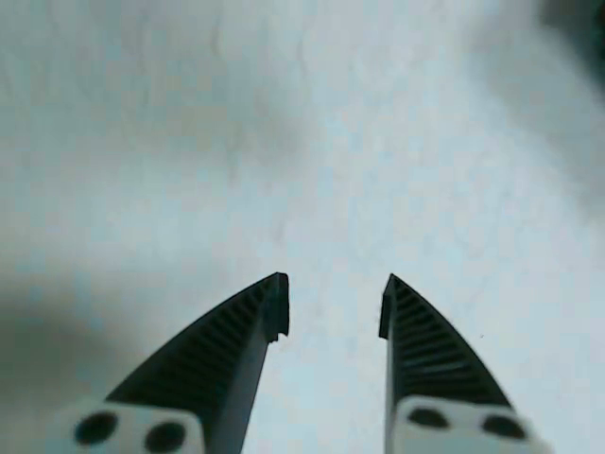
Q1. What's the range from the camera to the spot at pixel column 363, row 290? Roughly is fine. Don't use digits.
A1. seven inches

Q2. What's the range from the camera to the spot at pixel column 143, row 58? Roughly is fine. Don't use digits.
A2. six inches

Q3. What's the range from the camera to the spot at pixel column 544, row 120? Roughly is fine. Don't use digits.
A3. seven inches

